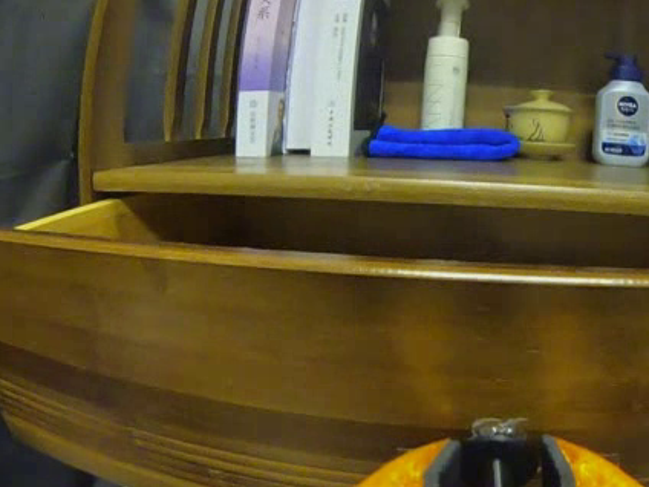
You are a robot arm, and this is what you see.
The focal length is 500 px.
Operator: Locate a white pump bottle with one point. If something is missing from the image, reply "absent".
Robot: (444, 62)
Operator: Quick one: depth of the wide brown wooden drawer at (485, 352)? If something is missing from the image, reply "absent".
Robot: 139 millimeters
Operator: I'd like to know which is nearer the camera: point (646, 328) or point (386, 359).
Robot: Point (646, 328)
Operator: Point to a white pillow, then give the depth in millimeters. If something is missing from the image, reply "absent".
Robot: absent
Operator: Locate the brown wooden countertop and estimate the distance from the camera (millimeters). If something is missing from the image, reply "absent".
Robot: (502, 187), 250 millimeters
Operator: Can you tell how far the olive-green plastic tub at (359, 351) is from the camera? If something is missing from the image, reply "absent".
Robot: absent
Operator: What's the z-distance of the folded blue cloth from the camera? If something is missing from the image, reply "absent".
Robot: 426 millimeters
